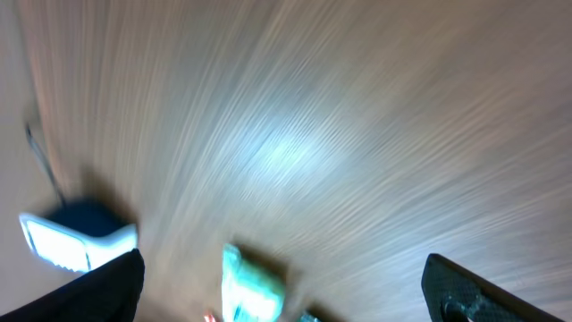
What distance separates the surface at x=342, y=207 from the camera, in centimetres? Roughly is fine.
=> 22cm
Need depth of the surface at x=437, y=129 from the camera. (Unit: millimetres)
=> 159mm
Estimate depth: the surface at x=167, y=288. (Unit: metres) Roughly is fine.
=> 0.52m
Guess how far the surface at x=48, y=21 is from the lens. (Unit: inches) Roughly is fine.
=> 11in
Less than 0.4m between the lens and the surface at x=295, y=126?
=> yes
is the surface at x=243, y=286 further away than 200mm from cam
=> yes
